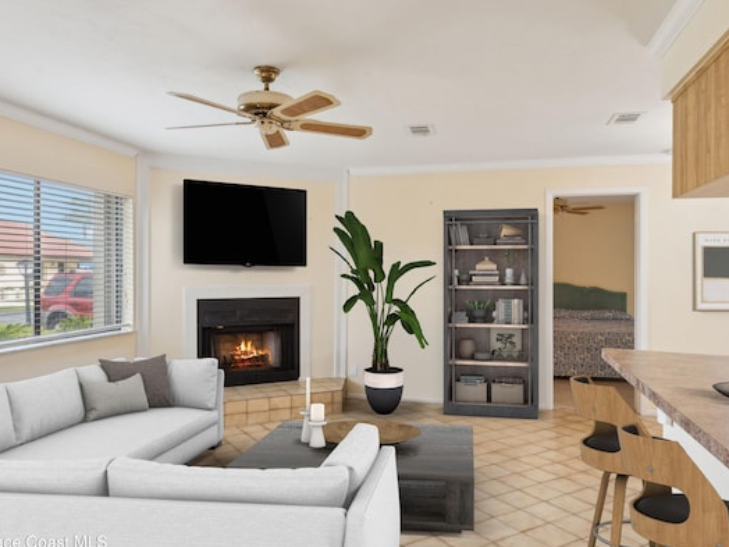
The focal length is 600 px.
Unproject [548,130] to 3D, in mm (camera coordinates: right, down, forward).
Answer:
(1458, -1134, 4720)

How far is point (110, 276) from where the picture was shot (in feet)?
17.7

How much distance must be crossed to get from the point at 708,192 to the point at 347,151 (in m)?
3.52

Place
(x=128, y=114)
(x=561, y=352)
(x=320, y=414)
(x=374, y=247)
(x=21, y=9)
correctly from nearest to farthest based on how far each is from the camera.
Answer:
(x=21, y=9) < (x=320, y=414) < (x=128, y=114) < (x=374, y=247) < (x=561, y=352)

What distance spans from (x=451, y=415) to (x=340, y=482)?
4.11 meters

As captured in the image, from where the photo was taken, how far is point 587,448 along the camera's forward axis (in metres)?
2.41

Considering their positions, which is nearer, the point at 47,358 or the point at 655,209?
the point at 47,358

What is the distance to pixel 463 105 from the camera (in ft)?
13.3

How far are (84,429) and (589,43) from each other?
3.49m

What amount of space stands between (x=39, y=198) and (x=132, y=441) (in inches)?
90.4

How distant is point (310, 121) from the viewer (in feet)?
11.5

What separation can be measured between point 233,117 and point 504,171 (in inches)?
114

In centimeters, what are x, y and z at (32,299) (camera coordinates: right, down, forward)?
(-251, 20, 451)

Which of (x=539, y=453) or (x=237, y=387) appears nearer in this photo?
(x=539, y=453)

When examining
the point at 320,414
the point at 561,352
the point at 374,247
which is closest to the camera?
the point at 320,414

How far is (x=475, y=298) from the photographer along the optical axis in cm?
619

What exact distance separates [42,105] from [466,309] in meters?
4.11

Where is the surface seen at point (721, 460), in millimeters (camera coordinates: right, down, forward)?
(922, 481, 1544)

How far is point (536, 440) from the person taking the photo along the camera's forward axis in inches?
193

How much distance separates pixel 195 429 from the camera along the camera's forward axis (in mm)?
3908

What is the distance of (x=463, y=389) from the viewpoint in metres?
5.88

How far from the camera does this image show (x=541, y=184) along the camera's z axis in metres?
5.93

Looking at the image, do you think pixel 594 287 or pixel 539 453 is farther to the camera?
pixel 594 287
